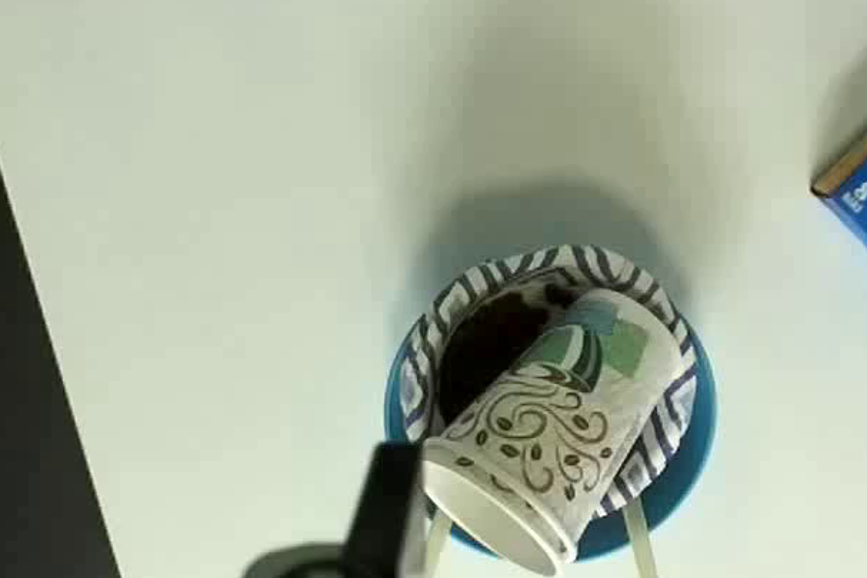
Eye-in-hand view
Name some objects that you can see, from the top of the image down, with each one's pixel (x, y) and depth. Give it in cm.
patterned paper bowl: [673, 450]; 54.6 cm
patterned paper cup: [529, 464]; 45.9 cm
blue bowl: [666, 493]; 57.3 cm

